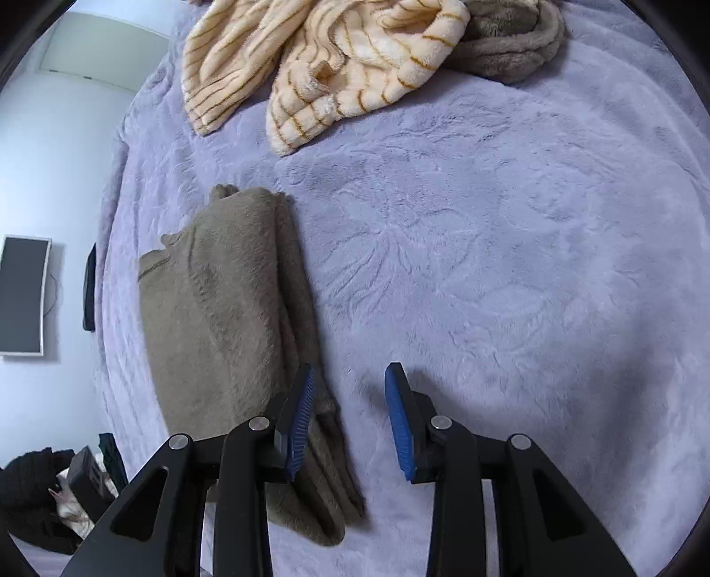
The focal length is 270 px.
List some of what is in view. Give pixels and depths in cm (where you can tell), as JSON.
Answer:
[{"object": "wall screen", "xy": [22, 293]}, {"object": "cream striped fleece garment", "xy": [320, 76], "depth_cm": 14.5}]

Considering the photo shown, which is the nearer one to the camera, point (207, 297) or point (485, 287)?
point (485, 287)

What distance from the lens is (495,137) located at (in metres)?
0.11

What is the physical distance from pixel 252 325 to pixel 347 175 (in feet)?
0.34

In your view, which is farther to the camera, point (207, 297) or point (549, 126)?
point (207, 297)

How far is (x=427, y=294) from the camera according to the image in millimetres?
128

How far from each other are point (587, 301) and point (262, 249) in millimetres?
169

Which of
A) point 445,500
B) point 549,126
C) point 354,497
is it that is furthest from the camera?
point 354,497

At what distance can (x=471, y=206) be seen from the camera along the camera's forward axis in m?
0.12

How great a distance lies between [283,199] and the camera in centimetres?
17.5

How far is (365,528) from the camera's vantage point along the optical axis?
140mm

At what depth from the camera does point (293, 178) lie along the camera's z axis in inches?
6.85

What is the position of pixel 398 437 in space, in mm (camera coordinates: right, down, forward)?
(16, 46, 85)

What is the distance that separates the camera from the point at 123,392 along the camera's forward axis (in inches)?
18.41

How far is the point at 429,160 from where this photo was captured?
0.13 m

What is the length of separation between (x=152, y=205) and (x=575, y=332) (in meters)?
0.58

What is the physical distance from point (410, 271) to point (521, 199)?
0.218 ft

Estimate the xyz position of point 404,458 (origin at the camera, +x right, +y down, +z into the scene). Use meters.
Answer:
(0.016, 0.048, 0.074)
